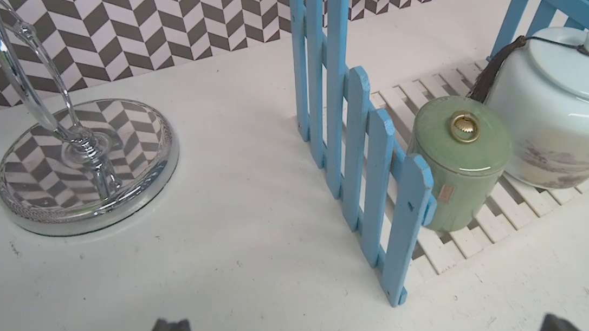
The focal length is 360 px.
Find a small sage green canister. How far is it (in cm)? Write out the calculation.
Pixel: (462, 141)
Edges: (445, 97), (476, 211)
Apparent size = √((476 − 445)² + (211 − 97)²) = 118 px
Actual size ≈ 9.8 cm
Depth = focal length × actual size ÷ apparent size = 360 × 9.8 ÷ 118 = 29.9 cm
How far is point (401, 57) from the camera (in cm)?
52.1
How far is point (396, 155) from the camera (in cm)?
21.9
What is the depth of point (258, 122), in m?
0.417
